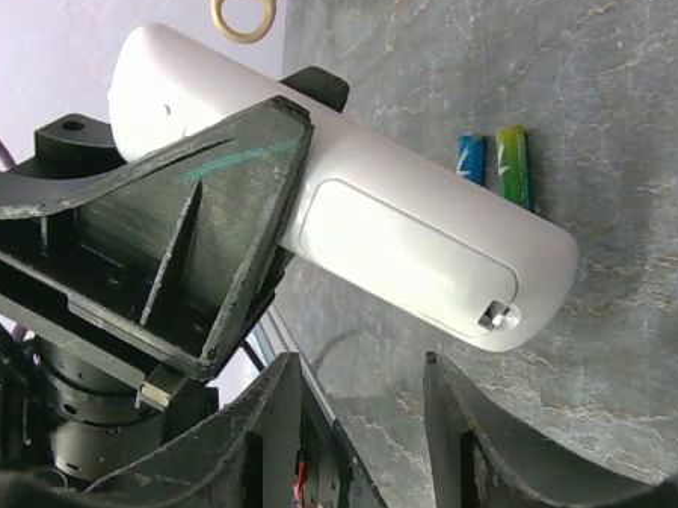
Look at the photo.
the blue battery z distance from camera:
0.231 metres
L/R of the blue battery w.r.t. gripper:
Right
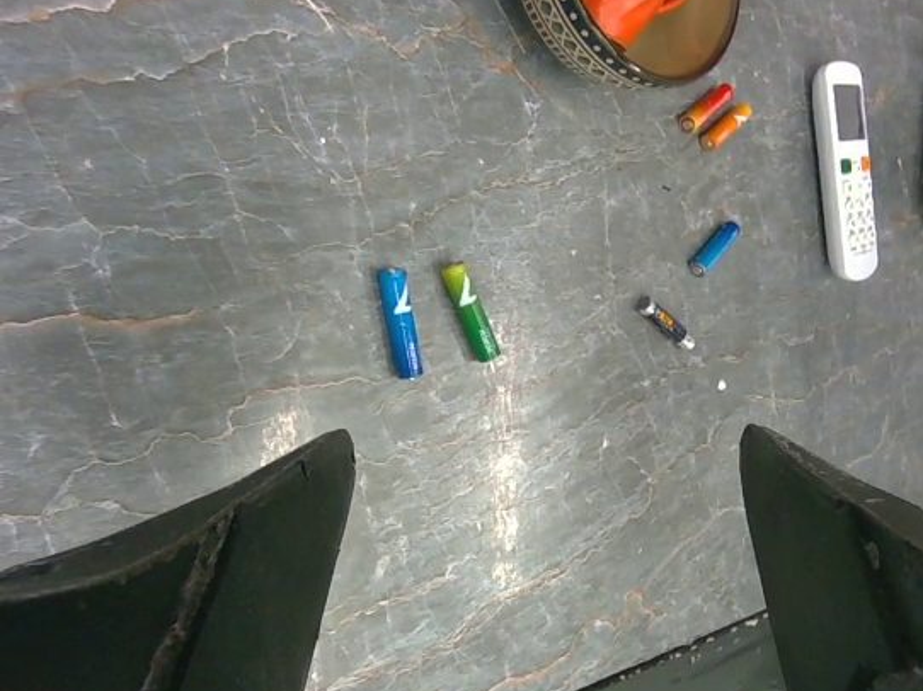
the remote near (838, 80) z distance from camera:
0.437 metres
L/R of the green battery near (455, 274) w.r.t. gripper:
Left
